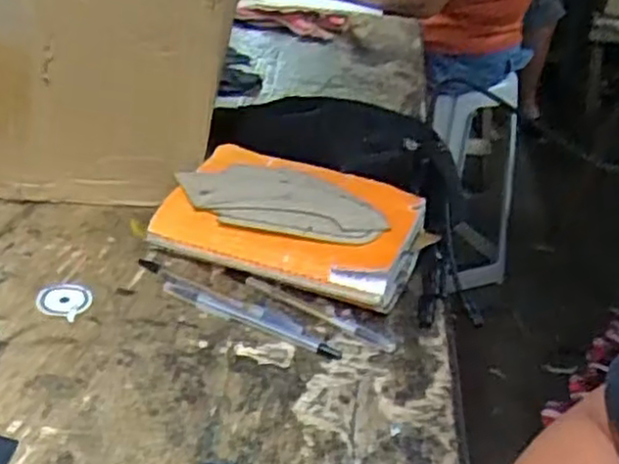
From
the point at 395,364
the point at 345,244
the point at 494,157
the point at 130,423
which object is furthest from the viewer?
the point at 494,157

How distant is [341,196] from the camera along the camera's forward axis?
1.997 feet

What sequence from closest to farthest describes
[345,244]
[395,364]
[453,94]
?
1. [395,364]
2. [345,244]
3. [453,94]

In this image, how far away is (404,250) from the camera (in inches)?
22.38

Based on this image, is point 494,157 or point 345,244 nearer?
point 345,244

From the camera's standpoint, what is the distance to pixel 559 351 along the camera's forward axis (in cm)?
185.1

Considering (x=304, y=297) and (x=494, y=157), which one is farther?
(x=494, y=157)

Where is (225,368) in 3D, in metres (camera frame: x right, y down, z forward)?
(-0.056, 0.092, 0.486)

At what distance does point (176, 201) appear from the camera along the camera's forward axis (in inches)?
23.84

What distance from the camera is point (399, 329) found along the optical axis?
21.47 inches

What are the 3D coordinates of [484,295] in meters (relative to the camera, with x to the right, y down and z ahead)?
(0.458, 0.166, 1.939)

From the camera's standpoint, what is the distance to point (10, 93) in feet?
1.934

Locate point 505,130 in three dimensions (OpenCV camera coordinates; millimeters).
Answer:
(625, -323, 2360)

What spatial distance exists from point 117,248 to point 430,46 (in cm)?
111.1

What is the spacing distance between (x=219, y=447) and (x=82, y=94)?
0.323 metres

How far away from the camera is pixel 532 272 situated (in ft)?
6.583

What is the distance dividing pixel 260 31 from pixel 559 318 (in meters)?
1.222

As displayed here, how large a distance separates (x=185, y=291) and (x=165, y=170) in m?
0.150

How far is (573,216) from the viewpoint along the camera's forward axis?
205.3cm

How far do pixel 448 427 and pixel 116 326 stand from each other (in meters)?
0.237

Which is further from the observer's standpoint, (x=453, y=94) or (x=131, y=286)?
(x=453, y=94)

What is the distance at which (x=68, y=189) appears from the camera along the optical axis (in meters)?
0.647

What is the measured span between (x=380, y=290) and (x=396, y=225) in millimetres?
69
